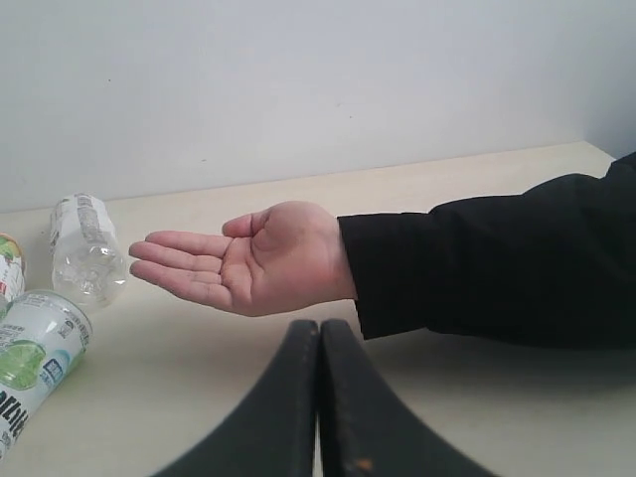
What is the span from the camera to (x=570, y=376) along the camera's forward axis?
0.351 meters

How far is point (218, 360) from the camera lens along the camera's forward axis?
39.0 centimetres

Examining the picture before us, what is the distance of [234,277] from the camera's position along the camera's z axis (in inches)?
12.24

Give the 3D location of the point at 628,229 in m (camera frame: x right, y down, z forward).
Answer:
(0.172, 0.006, 0.272)

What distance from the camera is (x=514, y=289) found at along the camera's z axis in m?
0.287

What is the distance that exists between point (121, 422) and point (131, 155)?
1.185 ft

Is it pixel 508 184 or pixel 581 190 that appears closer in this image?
pixel 581 190

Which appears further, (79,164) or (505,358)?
(79,164)

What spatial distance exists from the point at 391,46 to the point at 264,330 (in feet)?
1.231

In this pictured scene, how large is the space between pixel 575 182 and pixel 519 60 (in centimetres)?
38.5

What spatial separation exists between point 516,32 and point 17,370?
0.620 m

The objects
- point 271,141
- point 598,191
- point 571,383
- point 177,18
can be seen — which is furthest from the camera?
point 271,141

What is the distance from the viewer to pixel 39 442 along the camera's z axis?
33.8 centimetres

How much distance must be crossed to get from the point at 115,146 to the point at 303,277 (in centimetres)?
40.9

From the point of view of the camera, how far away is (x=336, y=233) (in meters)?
0.308

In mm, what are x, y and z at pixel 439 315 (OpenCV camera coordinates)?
(75, 59, 301)

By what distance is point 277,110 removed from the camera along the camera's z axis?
0.614 metres

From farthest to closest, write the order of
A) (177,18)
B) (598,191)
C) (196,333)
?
(177,18), (196,333), (598,191)

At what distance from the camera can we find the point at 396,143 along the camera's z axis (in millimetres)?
665

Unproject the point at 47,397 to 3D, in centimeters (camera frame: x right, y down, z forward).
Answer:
(-20.3, 13.5, 37.2)

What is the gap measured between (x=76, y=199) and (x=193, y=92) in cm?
18.2

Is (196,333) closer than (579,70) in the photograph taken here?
Yes

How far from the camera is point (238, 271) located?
31.4 cm
